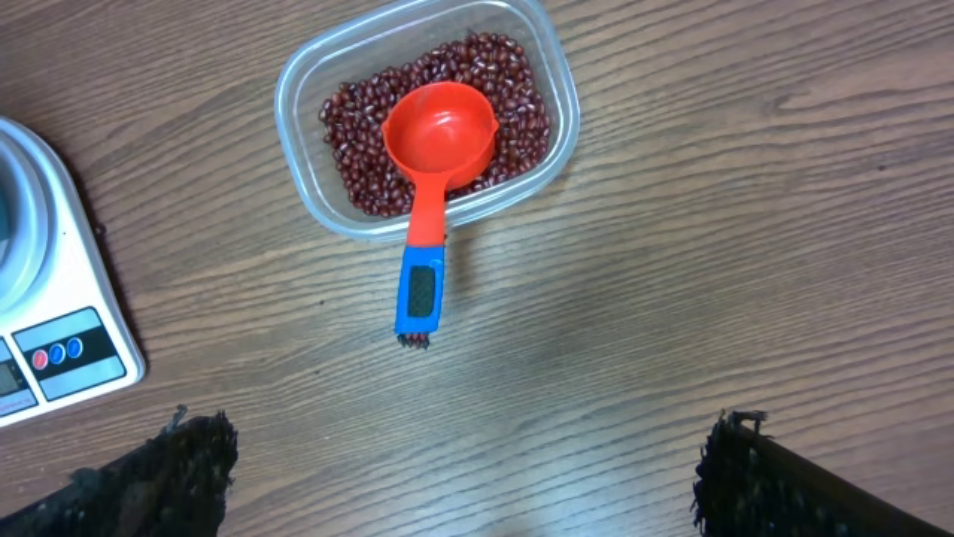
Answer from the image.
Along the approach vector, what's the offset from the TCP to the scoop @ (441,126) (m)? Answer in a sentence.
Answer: The approach-axis offset between the TCP and the scoop @ (441,126) is 0.233m.
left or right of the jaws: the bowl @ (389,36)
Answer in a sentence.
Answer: To bring the tool in line with the bowl @ (389,36), nudge it left.
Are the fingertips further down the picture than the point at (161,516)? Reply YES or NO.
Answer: NO.
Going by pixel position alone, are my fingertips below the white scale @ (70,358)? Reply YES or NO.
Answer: YES.
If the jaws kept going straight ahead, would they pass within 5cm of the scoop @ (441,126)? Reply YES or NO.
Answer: YES
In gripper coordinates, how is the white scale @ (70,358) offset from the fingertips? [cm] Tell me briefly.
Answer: Go 28.9cm to the left, 13.1cm down and 21.1cm forward.
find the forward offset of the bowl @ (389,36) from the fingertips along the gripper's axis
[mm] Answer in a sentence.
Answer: The bowl @ (389,36) lies ahead of the gripper tips, along the gripper axis, by 224mm.
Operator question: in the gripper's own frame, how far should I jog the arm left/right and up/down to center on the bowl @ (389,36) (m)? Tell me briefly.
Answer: The gripper should go 0.048m to the left and 0.076m up.
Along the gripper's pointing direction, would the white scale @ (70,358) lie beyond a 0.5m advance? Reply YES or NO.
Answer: NO
